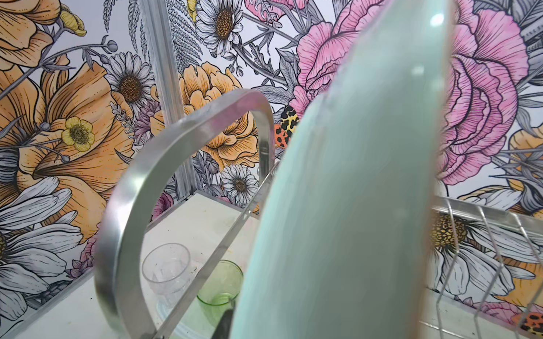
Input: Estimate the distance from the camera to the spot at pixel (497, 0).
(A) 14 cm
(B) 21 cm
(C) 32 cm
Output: C
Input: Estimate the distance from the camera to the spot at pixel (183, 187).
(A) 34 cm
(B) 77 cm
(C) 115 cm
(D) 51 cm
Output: B
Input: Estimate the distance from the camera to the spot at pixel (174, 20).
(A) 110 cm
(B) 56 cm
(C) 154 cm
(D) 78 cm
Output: B
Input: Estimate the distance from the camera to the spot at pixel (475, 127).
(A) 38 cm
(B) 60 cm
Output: A
